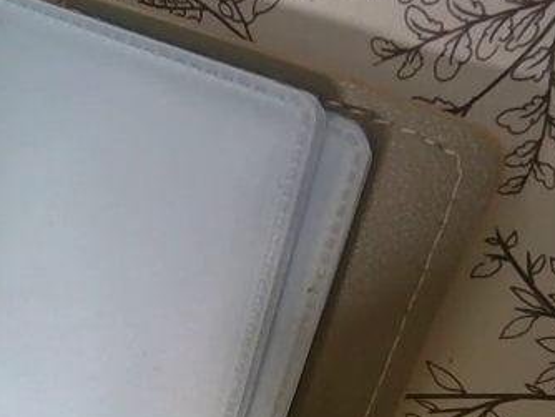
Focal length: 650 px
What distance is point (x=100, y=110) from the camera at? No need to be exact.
86 millimetres
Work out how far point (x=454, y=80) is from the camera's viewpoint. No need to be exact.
76 millimetres
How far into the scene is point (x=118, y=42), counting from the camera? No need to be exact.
83 millimetres
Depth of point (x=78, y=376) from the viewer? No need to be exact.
96 millimetres
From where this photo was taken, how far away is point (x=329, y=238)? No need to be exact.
78 millimetres
